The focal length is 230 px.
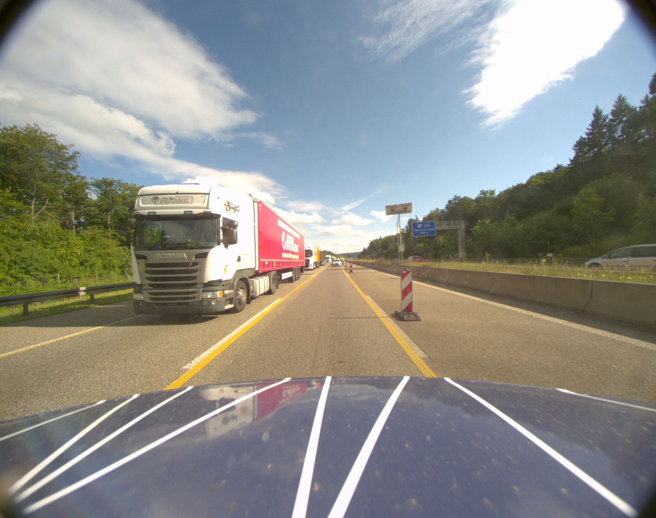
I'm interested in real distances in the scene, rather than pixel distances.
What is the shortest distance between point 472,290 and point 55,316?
1575cm

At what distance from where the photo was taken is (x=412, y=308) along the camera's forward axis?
5.80 m

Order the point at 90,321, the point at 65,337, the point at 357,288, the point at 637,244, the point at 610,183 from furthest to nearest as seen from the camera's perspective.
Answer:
the point at 610,183 > the point at 637,244 > the point at 357,288 > the point at 90,321 > the point at 65,337

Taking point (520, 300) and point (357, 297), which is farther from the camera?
point (357, 297)

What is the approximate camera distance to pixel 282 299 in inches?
396

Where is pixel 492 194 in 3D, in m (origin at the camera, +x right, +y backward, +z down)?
(55.71, -78.57, -23.00)

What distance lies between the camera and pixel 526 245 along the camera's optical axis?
34108 millimetres

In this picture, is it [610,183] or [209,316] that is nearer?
[209,316]

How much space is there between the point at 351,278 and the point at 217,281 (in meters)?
13.8

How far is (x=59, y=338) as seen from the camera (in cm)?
545

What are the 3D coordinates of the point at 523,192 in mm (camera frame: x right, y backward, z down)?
(56142, -66722, -20054)

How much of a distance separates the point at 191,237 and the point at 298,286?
7848 millimetres

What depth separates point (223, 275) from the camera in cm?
604

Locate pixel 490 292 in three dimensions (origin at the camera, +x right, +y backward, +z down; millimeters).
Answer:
(6391, -9150, 1233)

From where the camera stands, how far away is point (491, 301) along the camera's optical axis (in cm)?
809

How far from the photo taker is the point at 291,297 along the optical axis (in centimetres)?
1052

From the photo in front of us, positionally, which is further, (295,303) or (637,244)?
(637,244)

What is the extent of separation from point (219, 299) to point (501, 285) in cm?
977

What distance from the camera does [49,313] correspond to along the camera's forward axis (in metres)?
8.61

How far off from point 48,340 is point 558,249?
43.7m

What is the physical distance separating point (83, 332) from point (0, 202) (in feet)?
154

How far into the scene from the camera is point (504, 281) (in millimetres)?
8606

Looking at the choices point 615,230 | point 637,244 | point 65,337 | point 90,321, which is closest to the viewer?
point 65,337
